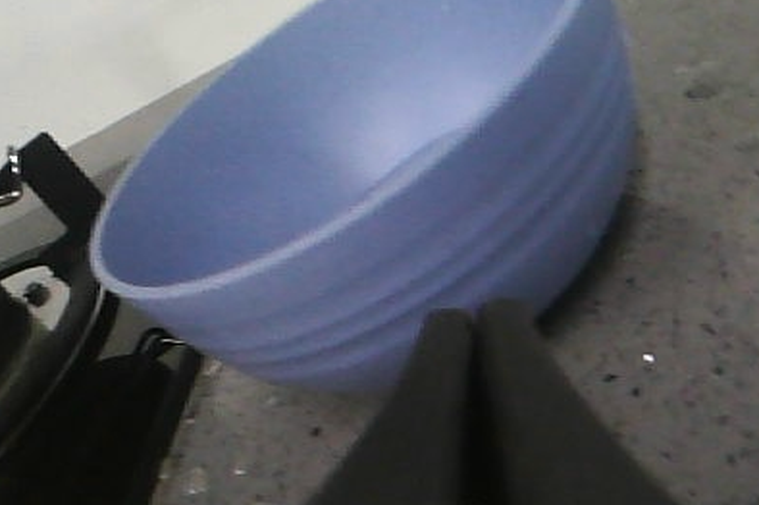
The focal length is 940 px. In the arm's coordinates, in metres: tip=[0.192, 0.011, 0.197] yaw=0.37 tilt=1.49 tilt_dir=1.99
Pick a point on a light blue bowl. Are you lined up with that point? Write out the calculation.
Light blue bowl: pixel (409, 207)
Where the gripper would land if it went straight down: below the image
Gap right in the image ≈ -0.018 m
Gap up in the image ≈ 0.059 m
Image right, in the arm's axes = (cos(yaw), sin(yaw)) = (cos(0.37), sin(0.37)) = (0.932, 0.362)
Image up, in the arm's axes = (-sin(yaw), cos(yaw)) = (-0.362, 0.932)
Move = gap right × image right + gap up × image up = -0.018 × (0.932, 0.362) + 0.059 × (-0.362, 0.932) = (-0.038, 0.048) m
New position = tip + move = (0.192, 0.011) + (-0.038, 0.048) = (0.154, 0.059) m
Distance to move = √((-0.038)² + 0.048²) = 0.061 m
Lined up (within 0.02 m)? 0.061 ≥ 0.02, so no
